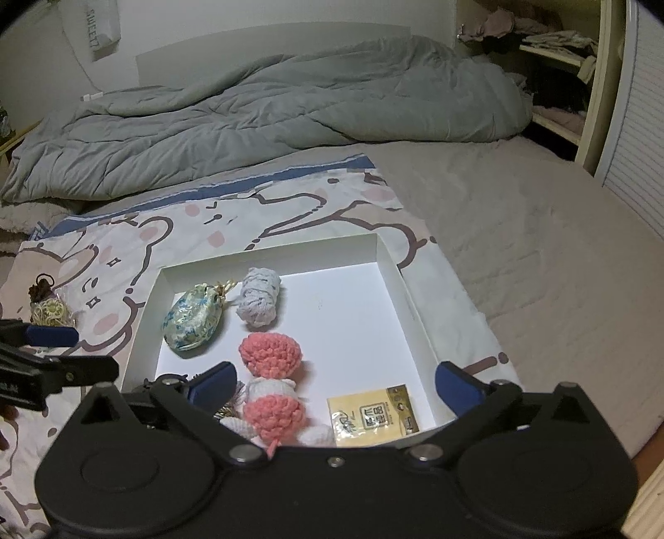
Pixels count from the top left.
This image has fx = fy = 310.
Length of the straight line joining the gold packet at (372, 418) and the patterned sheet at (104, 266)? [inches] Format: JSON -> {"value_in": 21.4}
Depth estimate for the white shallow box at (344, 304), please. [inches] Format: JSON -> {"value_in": 15.4}
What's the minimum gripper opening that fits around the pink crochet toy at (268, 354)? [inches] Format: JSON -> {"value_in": 2.4}
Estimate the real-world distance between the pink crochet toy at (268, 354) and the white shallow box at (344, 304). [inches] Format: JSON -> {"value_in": 5.5}
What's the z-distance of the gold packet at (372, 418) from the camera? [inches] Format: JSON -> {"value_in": 10.0}
